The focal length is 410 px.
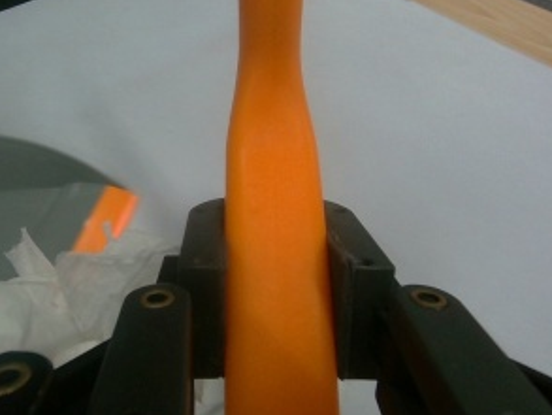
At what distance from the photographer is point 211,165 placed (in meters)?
0.219

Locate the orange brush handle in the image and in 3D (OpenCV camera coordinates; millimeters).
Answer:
(276, 219), at (0, 3, 89)

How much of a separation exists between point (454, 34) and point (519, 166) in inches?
4.74

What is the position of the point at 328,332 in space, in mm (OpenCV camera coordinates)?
(10, 25, 82)

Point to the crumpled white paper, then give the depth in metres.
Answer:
[55, 291], 0.164 metres

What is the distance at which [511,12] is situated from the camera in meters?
0.354

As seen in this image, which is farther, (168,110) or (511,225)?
(168,110)

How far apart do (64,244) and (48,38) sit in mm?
188

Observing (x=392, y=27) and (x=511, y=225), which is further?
(x=392, y=27)

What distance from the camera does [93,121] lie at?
0.775 feet

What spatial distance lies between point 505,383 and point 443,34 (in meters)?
0.292

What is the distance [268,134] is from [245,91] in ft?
0.052

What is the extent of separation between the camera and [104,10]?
30.9 cm

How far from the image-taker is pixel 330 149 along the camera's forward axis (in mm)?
228

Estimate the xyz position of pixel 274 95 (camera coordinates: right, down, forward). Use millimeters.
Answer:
(-1, -28, 103)

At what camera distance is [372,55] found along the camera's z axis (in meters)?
0.280

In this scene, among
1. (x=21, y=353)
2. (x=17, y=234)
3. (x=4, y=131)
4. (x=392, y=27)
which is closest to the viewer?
(x=21, y=353)

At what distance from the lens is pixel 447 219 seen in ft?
0.669

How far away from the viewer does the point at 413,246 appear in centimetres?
19.5
